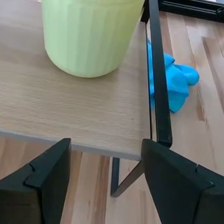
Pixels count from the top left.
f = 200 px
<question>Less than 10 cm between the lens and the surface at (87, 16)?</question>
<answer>no</answer>
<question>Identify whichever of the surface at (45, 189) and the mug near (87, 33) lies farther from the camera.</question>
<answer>the mug near (87, 33)</answer>
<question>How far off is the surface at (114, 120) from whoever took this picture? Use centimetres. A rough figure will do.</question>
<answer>18 cm</answer>
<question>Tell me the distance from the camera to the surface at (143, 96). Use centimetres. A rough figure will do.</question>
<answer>20 cm</answer>
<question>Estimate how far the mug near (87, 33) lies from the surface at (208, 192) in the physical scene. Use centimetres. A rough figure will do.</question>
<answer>13 cm</answer>
